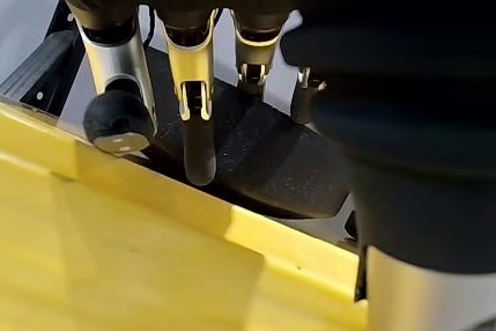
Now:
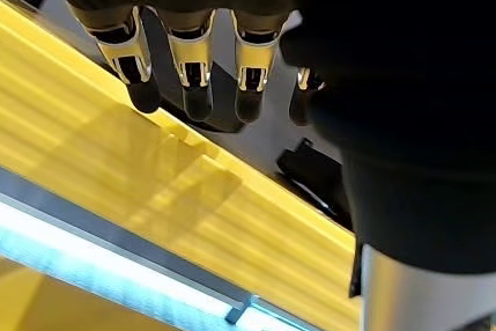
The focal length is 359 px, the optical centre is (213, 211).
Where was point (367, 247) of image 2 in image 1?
on the gripper
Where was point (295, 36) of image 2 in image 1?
on the gripper
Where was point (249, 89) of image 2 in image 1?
on the gripper
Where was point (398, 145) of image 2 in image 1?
on the gripper
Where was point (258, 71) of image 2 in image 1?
on the gripper
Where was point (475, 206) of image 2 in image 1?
on the gripper
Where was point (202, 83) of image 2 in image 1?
on the gripper
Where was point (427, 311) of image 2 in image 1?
on the gripper
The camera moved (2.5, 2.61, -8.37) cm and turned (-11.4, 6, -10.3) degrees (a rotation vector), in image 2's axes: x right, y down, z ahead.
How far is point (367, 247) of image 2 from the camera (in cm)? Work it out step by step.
Same point in image 1: it moves with the camera, so can't triangulate
Depth ≈ 6.6 cm
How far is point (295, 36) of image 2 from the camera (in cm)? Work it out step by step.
Same point in image 1: it moves with the camera, so can't triangulate
Depth ≈ 6.1 cm
